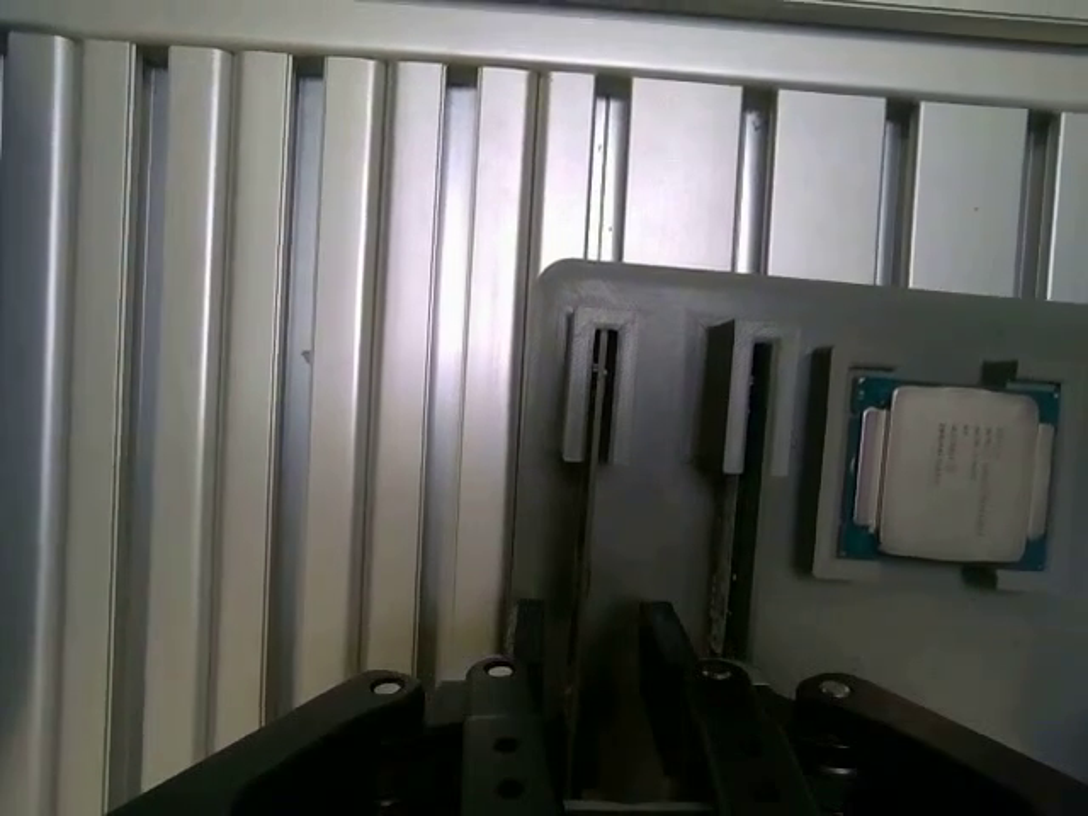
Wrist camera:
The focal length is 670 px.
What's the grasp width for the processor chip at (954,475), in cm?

Roughly 5.0 cm.

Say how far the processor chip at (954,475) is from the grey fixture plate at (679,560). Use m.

The distance is about 0.070 m.

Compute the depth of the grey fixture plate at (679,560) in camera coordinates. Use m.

About 0.173 m from the camera.

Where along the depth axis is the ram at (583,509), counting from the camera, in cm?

Maybe 16.8 cm.

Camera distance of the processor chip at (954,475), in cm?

That's 16.1 cm.

